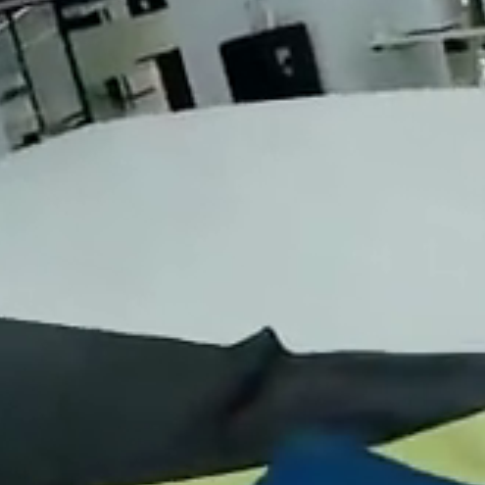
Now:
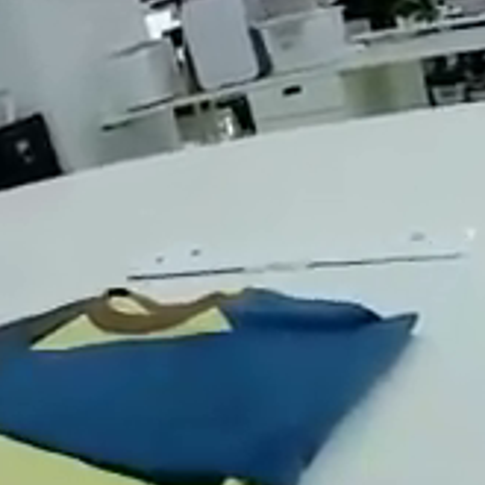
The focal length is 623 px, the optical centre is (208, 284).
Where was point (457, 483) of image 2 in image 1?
out of view
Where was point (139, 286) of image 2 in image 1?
out of view
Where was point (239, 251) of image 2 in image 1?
out of view
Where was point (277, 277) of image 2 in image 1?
out of view
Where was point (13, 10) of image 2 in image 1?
out of view
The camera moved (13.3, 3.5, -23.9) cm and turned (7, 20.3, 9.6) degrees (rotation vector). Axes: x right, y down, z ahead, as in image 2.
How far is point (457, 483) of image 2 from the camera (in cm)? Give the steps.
Match in image 1: out of view, so can't triangulate
Depth by eye ~ 21.7 cm
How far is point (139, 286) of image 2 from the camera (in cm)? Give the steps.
Match in image 1: out of view, so can't triangulate
Depth by eye ~ 52.8 cm
